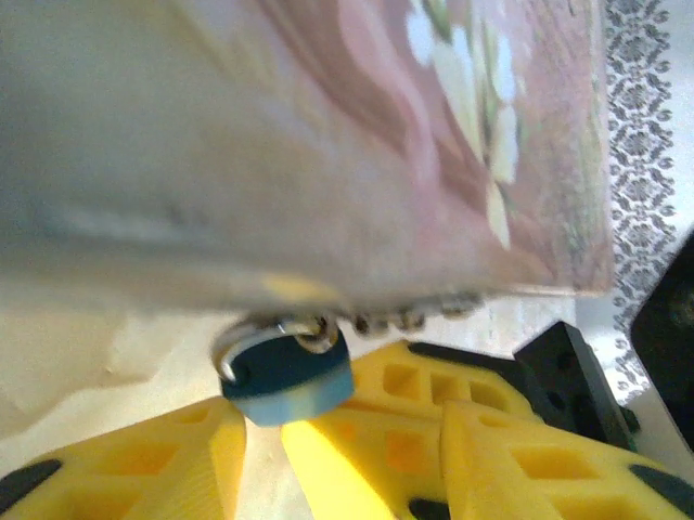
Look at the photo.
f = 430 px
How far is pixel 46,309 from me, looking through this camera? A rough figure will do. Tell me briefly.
Roughly 87mm from the viewpoint.
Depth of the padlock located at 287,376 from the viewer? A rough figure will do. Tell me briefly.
About 85mm.
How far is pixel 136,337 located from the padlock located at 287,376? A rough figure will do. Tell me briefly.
It's about 43mm.
